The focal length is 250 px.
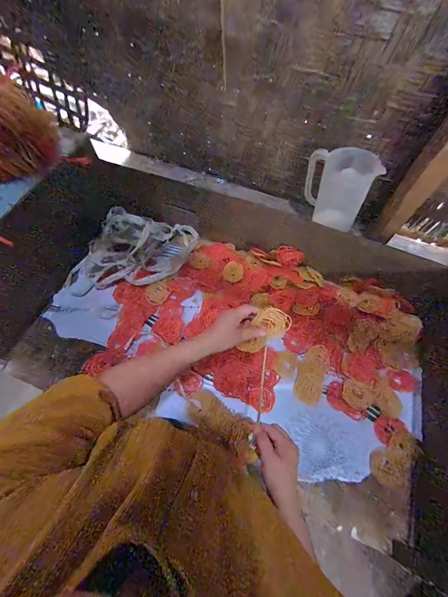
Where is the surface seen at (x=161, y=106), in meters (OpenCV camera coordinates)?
(-0.168, -0.519, 0.687)

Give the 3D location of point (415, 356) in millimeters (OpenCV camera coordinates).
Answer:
(466, 143, 621)

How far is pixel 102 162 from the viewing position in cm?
65.6

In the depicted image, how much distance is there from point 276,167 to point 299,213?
0.438 ft

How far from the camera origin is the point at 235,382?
1.915 ft

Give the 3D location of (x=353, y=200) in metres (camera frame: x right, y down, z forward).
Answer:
(0.307, -0.231, 0.602)

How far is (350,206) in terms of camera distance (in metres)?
0.614

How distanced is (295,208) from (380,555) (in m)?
0.763

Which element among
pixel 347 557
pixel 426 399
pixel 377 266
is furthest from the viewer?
pixel 377 266

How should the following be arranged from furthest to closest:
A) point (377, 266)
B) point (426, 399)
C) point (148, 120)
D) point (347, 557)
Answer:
point (148, 120) → point (377, 266) → point (426, 399) → point (347, 557)

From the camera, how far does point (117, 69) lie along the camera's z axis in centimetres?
62.8

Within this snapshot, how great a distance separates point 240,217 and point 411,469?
716mm

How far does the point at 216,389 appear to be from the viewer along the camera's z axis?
0.582 m

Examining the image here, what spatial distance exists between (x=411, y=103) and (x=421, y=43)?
0.081 meters

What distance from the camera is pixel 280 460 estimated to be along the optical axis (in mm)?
393

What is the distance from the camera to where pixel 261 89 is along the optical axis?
1.753 feet

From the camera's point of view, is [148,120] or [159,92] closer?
[159,92]

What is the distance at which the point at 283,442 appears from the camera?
41.0 cm

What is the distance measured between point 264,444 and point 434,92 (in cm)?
65.3

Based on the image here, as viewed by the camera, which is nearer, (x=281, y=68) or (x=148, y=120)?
(x=281, y=68)

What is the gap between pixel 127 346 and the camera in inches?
24.24

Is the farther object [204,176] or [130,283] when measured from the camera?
[204,176]

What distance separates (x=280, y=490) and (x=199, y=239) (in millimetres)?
621
